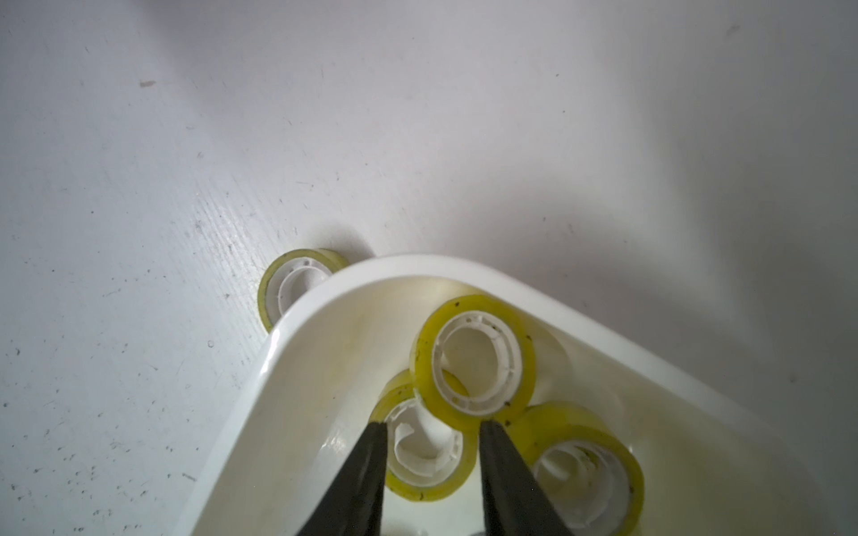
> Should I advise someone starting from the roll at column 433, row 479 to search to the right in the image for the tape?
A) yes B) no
B)
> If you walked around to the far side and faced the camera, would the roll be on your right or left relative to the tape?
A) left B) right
A)
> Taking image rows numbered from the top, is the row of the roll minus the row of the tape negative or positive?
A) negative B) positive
B)
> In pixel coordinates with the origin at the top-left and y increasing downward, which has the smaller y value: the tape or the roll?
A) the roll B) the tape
B)
